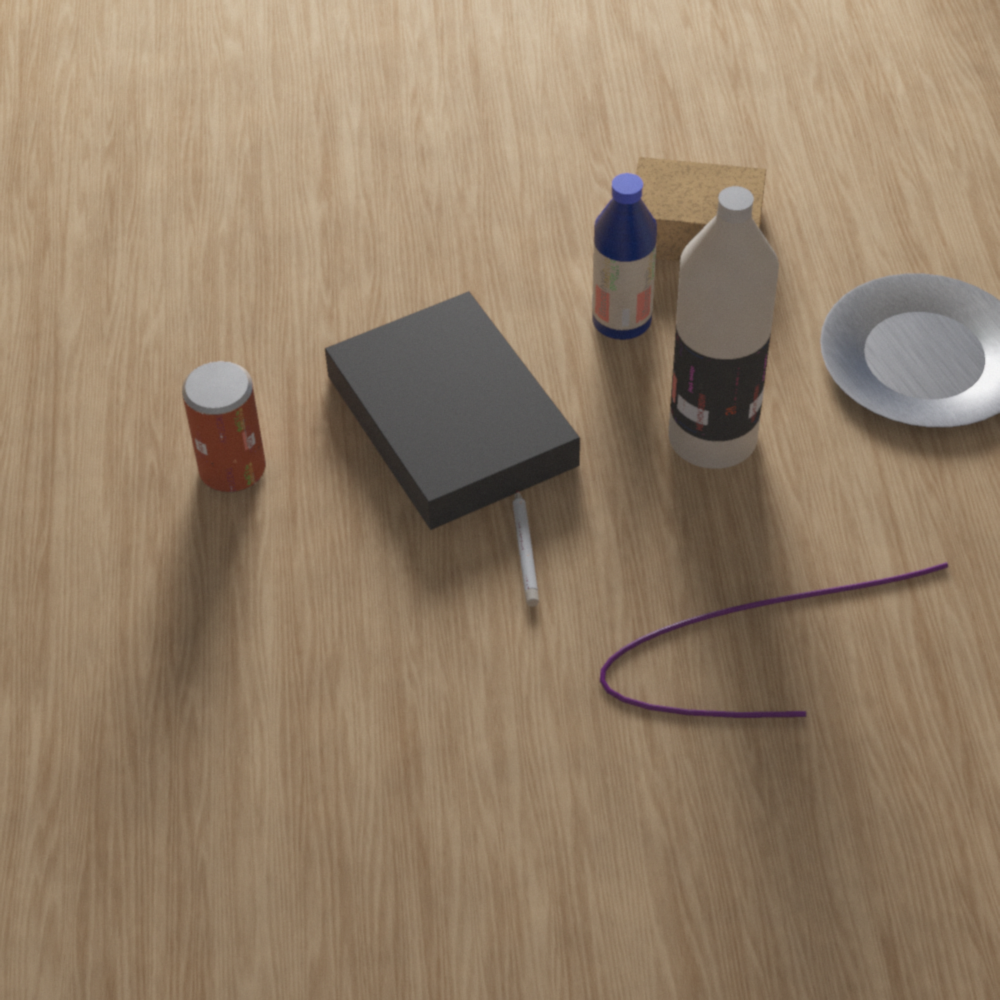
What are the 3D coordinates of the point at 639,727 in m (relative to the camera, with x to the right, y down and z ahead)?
(0.123, 0.200, 1.759)

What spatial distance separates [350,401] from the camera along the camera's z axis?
6.515ft

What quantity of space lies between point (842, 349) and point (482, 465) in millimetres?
404

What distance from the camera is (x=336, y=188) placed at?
220.9 cm

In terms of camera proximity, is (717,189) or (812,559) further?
(717,189)

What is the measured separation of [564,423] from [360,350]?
0.23 metres

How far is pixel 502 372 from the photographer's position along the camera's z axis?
1.97 meters

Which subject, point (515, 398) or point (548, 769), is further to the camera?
point (515, 398)

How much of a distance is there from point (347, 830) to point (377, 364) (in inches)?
19.74

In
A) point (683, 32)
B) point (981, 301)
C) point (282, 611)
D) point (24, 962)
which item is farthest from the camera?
point (683, 32)

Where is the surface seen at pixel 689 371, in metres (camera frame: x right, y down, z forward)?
(0.176, -0.119, 1.857)

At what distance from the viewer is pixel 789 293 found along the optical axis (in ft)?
6.87

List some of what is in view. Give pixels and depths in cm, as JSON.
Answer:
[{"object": "bottle", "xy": [722, 336], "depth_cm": 180.2}]

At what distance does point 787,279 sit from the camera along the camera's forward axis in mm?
2107

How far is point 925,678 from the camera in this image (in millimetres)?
1786

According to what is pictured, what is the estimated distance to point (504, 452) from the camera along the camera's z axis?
190.6 cm

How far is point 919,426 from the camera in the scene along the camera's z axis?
1.97 metres

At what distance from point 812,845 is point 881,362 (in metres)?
0.56
